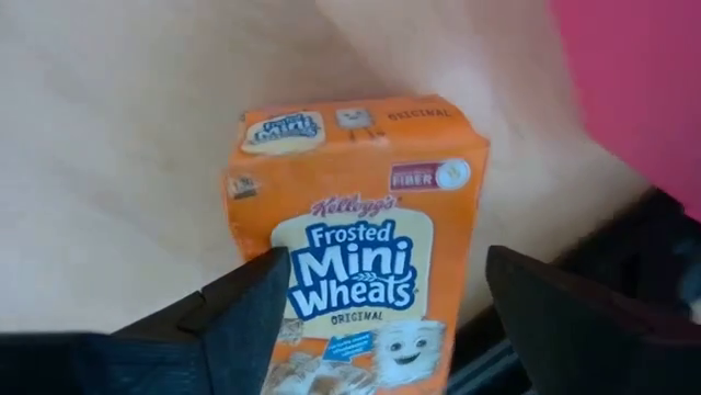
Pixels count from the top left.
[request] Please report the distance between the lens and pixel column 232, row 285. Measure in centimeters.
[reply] ~7.7 cm
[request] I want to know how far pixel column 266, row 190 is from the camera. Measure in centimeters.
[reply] ~8.7 cm
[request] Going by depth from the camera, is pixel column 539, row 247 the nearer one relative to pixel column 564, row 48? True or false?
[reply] false
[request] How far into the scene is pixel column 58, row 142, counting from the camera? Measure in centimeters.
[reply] ~10.6 cm
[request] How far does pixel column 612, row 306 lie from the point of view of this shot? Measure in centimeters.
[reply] ~6.6 cm
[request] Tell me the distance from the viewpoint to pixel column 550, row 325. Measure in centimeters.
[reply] ~7.6 cm
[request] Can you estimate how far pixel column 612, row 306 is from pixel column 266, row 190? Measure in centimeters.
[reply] ~7.6 cm
